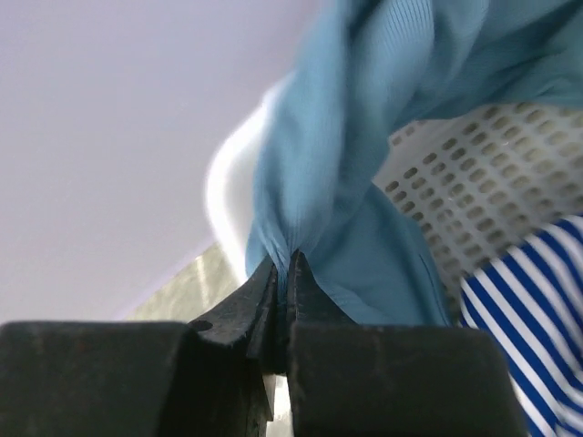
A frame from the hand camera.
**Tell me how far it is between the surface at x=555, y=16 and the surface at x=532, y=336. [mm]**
approx 151 mm

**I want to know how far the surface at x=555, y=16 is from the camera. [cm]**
Somewhere near 17.0 cm.

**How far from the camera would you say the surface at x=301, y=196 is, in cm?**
Roughly 14.2 cm.

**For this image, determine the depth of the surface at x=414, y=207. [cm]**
About 23.7 cm from the camera.

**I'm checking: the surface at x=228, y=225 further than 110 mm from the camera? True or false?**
True

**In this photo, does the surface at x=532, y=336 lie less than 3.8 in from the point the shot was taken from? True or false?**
False

